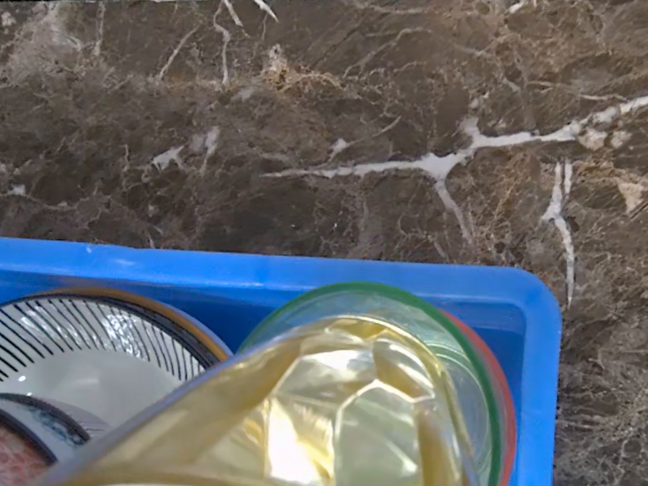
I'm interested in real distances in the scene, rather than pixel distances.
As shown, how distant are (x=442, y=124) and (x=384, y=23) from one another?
2.66 inches

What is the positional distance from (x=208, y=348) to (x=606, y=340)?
0.187 metres

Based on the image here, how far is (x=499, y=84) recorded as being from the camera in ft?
0.951

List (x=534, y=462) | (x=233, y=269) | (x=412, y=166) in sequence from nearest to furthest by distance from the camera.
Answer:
(x=534, y=462) < (x=233, y=269) < (x=412, y=166)

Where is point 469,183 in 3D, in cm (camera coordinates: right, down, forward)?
(7.9, -3.0, 28.7)

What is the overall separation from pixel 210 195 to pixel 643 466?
10.72 inches

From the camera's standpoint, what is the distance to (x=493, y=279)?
0.587ft

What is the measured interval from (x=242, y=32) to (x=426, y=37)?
11.2 centimetres

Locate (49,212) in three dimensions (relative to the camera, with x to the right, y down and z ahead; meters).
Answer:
(-0.152, -0.015, 0.388)

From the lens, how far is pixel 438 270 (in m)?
0.187

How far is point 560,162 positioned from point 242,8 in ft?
0.686

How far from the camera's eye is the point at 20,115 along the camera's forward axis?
40.9 centimetres

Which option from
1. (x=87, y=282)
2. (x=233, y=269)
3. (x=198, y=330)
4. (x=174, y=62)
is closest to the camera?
(x=233, y=269)

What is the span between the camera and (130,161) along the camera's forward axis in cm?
37.3

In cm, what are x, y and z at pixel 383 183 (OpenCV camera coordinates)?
(3.5, -3.0, 30.7)

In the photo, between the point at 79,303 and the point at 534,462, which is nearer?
the point at 534,462

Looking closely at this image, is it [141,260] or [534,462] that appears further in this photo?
[141,260]

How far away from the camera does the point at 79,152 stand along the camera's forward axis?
15.25 inches

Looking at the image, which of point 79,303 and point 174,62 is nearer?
point 79,303

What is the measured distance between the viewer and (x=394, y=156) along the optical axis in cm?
30.7

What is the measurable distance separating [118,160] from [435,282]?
249 mm

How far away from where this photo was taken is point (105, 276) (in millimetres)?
238

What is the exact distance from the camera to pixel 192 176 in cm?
35.4
